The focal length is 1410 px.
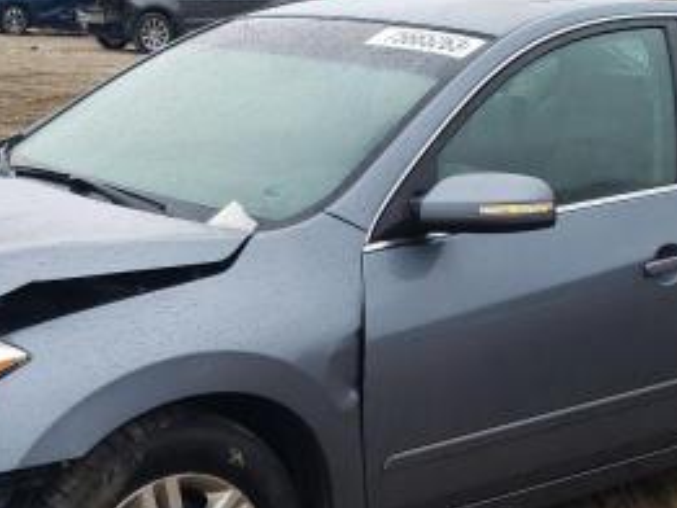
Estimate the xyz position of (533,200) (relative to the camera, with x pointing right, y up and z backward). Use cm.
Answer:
(45, 12, -333)

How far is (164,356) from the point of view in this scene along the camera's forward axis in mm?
2896

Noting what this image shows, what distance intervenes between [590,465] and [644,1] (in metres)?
1.41

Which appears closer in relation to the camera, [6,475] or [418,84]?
[6,475]

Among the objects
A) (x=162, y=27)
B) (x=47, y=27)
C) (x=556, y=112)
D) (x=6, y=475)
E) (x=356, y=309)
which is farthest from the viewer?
(x=47, y=27)

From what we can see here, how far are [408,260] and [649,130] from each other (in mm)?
1050

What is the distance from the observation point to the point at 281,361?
3.07 meters

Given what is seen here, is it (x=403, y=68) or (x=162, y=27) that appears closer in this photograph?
(x=403, y=68)

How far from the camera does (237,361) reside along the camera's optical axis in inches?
118

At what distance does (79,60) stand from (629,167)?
19088mm

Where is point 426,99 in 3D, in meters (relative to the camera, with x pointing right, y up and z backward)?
(0.22, 0.39, -3.61)

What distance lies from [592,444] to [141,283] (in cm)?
142

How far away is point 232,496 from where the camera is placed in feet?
9.99

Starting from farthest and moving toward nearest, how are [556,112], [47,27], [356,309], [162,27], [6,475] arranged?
1. [47,27]
2. [162,27]
3. [556,112]
4. [356,309]
5. [6,475]

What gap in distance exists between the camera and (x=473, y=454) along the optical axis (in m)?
3.50

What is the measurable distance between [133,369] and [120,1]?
2183cm

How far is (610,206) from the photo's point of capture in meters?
3.84

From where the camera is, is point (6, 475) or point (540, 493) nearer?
point (6, 475)

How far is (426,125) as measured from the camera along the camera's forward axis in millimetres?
3545

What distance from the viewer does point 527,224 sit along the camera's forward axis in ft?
10.9

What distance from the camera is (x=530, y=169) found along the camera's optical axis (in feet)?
12.3

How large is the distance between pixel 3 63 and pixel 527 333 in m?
18.6

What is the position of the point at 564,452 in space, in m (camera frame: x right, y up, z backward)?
(0.60, -0.52, -3.73)
